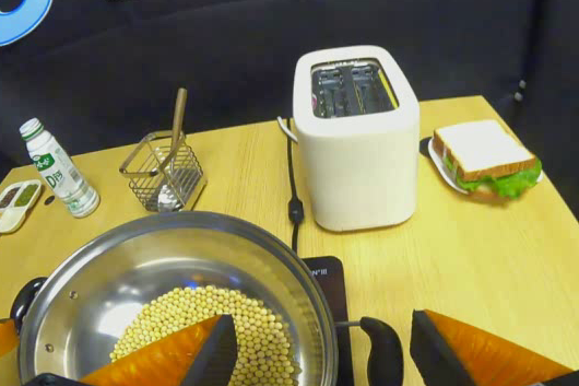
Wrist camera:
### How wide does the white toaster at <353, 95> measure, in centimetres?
Roughly 11.1 cm.

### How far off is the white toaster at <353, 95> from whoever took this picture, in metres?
It's 0.362 m away.

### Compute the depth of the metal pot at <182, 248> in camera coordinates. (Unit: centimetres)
Its depth is about 30.6 cm.

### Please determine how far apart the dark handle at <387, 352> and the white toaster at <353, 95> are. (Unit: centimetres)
roughly 28.0 cm

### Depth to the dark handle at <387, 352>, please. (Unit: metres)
Maybe 0.169 m.

